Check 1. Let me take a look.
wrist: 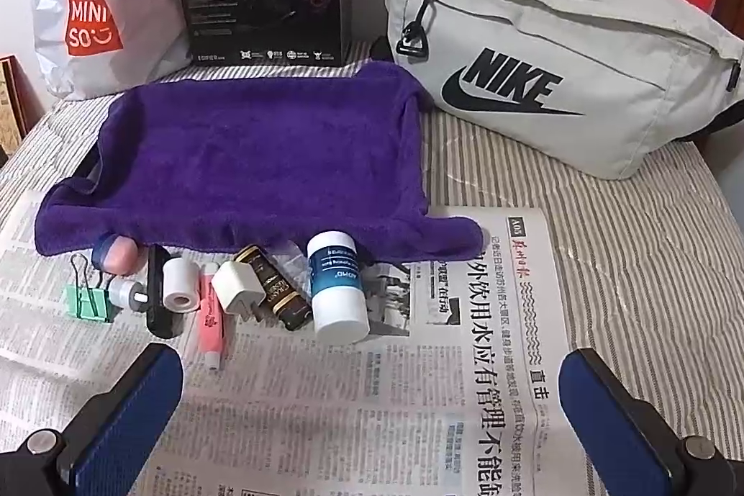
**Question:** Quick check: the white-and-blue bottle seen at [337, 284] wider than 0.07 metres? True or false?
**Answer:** False.

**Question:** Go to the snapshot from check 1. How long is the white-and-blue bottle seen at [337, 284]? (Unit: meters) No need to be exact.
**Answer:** Around 0.08 metres.

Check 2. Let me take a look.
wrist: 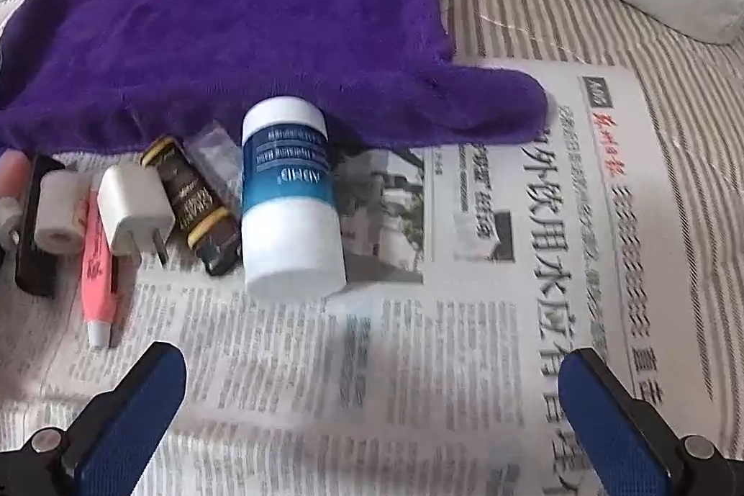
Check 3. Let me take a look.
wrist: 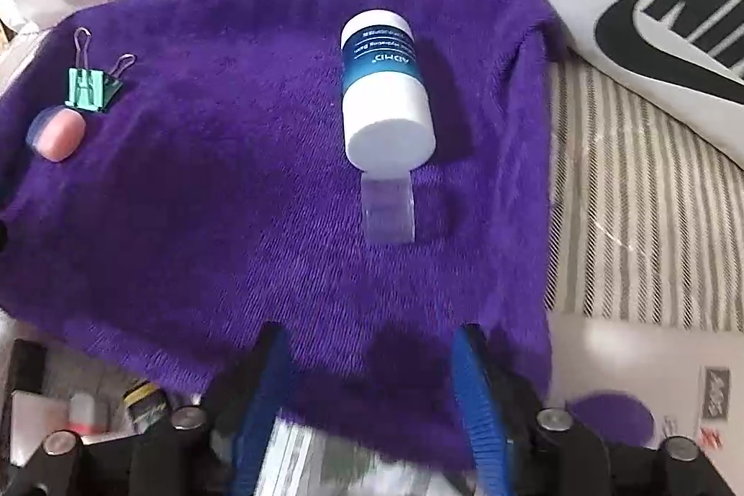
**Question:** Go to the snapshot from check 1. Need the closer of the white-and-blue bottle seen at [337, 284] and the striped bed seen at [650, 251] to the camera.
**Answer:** The white-and-blue bottle.

